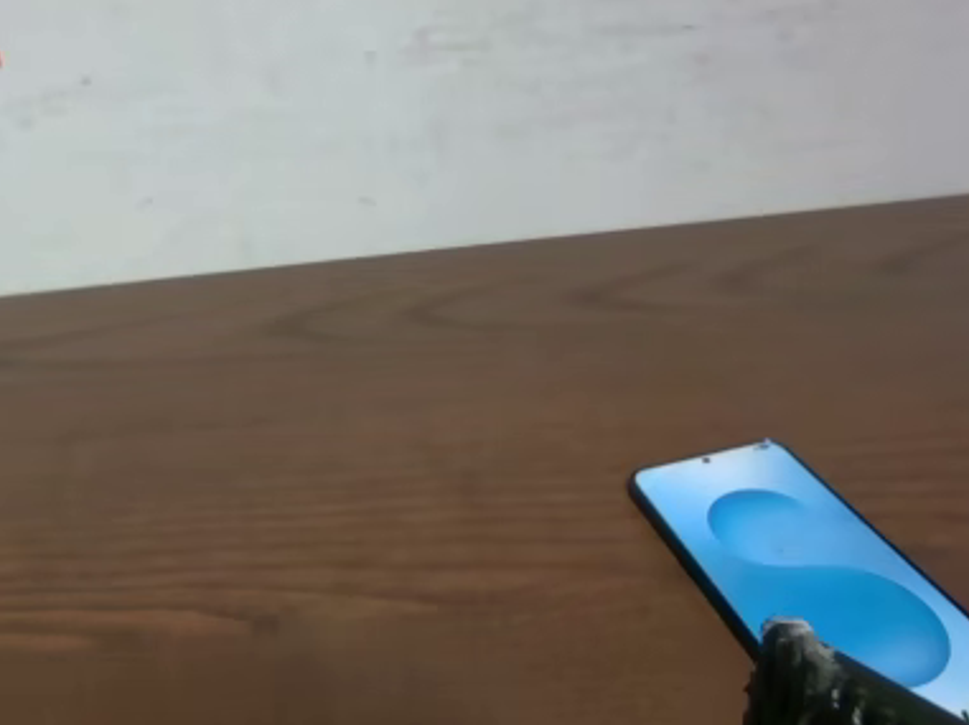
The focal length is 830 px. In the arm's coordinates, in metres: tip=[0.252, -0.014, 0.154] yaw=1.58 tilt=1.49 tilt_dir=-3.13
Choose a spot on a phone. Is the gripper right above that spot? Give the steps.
Phone: pixel (782, 553)
Going straight down, the gripper lands: below the picture
Gap right in the picture ≈ 0.149 m
Gap up in the picture ≈ 0.174 m
Picture right, in the arm's axes = (cos(yaw), sin(yaw)) = (cos(1.58), sin(1.58)) = (-0.009, 1.000)
Picture up, in the arm's axes = (-sin(yaw), cos(yaw)) = (-1.000, -0.009)
Move = gap right * picture right + gap up * picture up = 0.149 * (-0.009, 1.000) + 0.174 * (-1.000, -0.009) = (-0.175, 0.147) m
Target = tip + move = (0.252, -0.014) + (-0.175, 0.147) = (0.077, 0.133) m
Length of the move = sqrt((-0.175)^2 + 0.147^2) = 0.229 m
Lined up (within 0.02 m)? 0.229 >= 0.02, so no
